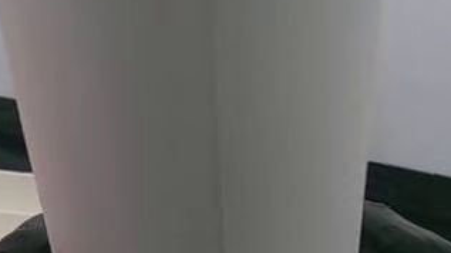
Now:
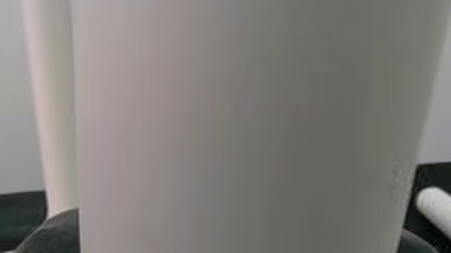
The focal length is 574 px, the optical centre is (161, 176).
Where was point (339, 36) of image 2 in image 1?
out of view
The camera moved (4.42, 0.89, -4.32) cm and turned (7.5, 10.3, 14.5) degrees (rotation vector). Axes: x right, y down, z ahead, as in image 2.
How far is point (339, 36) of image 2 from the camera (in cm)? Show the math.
Same point in image 1: out of view, so can't triangulate
Estimated depth ≈ 5.6 cm
